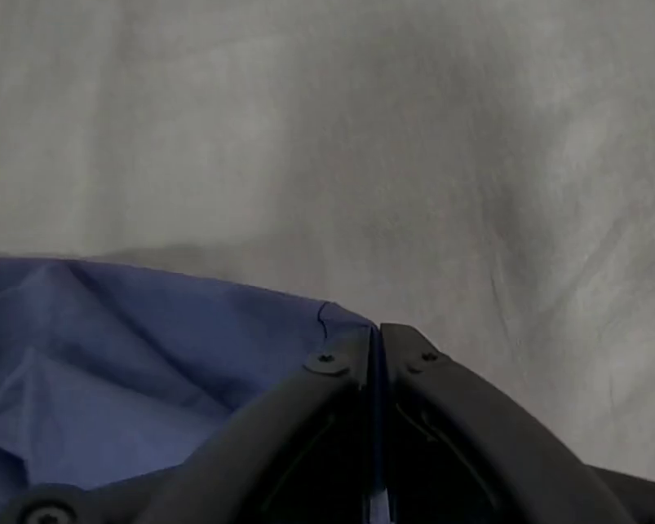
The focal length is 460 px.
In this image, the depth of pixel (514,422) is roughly 7.2 cm.
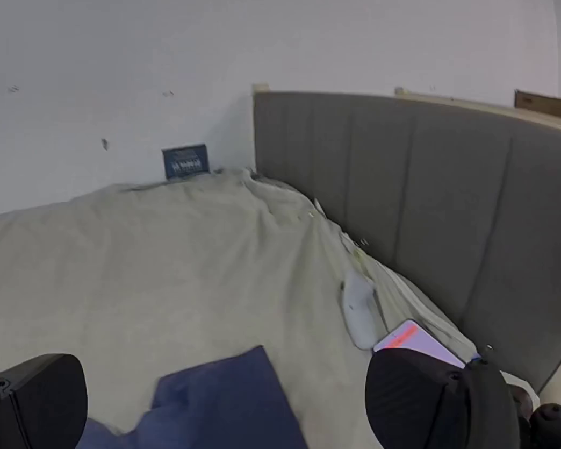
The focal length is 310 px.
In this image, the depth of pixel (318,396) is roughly 33.4 cm.
